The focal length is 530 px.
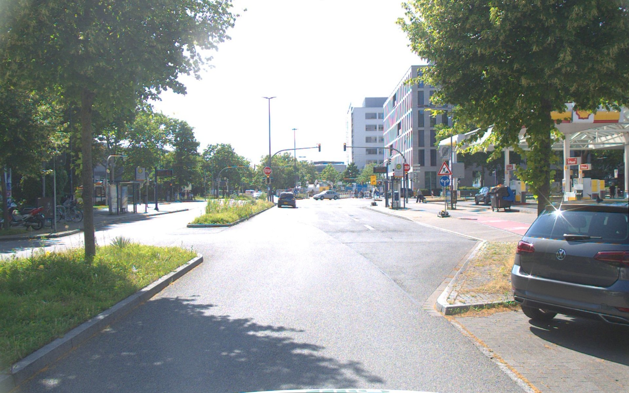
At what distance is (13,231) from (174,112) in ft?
45.0

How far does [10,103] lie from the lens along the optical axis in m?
19.3

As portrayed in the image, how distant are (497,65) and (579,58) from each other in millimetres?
1150

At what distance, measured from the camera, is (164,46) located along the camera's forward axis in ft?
27.1

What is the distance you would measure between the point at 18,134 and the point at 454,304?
18244 mm

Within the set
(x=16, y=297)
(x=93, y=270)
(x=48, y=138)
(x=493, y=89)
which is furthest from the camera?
(x=48, y=138)

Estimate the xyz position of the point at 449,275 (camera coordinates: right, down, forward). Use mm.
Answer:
(2401, 1443, 9788)

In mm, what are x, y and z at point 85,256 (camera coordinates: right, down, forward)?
(-3930, 1011, 8900)

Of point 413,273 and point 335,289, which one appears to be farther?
point 413,273

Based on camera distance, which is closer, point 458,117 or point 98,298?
point 98,298

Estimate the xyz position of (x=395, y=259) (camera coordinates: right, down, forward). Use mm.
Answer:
(1770, 1462, 12258)

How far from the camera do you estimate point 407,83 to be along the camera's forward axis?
36.3 ft

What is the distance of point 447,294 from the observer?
24.5 ft

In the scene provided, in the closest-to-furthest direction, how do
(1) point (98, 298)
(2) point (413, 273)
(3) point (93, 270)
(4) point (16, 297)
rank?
(4) point (16, 297) → (1) point (98, 298) → (3) point (93, 270) → (2) point (413, 273)

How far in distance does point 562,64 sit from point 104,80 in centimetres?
676

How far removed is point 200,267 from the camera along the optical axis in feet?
34.9

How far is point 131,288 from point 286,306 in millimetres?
2199

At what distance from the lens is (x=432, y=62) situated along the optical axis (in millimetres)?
9385

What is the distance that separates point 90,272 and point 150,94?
3.65m

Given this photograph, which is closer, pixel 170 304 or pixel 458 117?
pixel 170 304

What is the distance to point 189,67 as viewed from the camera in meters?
8.59

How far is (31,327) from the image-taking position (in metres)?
5.17

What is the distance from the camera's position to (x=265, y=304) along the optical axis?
7.20m
